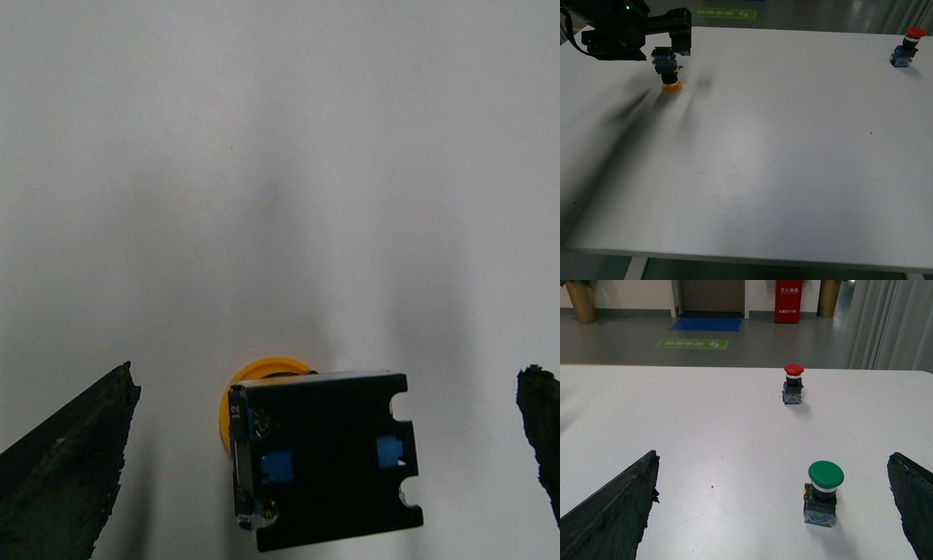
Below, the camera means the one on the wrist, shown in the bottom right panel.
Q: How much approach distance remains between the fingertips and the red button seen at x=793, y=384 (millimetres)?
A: About 399 millimetres along the axis.
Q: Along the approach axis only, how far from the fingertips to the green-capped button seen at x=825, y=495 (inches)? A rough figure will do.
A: 5 inches more.
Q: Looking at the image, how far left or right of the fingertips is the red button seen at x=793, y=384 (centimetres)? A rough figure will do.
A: Close to 8 centimetres to the right.
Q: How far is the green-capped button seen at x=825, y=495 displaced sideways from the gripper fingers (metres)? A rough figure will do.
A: Probably 0.08 metres to the right.
